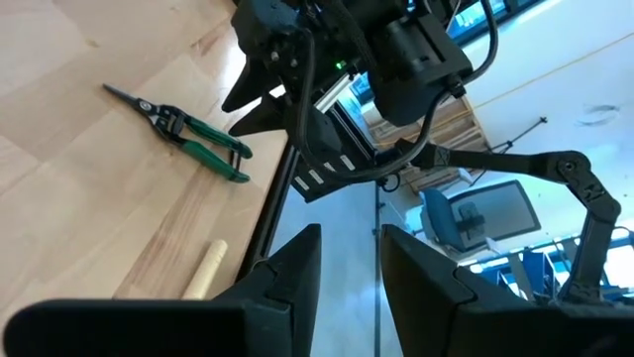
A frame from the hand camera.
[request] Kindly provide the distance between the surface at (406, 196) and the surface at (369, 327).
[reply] 6.5 feet
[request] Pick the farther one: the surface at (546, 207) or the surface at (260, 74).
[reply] the surface at (546, 207)
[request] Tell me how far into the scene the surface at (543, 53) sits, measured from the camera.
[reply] 8.6 feet
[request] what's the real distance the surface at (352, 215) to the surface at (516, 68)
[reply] 6.3 feet
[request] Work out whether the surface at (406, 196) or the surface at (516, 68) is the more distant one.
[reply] the surface at (406, 196)
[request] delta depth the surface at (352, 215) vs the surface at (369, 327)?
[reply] 1.4 feet
